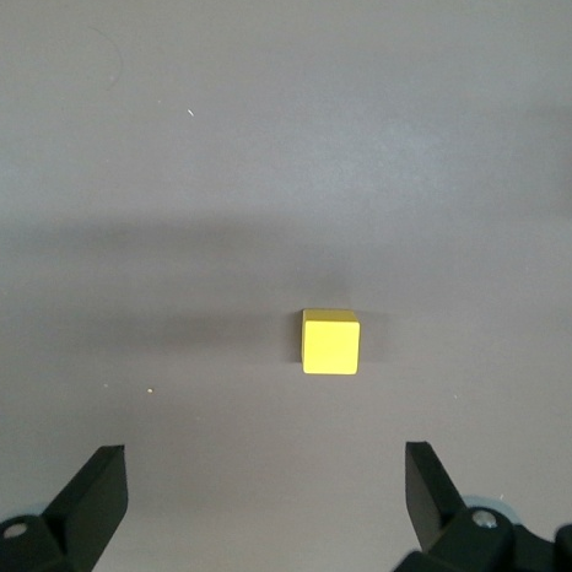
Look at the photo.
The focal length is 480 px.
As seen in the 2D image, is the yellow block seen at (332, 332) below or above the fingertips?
Above.
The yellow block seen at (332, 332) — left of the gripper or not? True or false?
false
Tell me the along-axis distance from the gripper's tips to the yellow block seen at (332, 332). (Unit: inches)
About 10.2 inches.
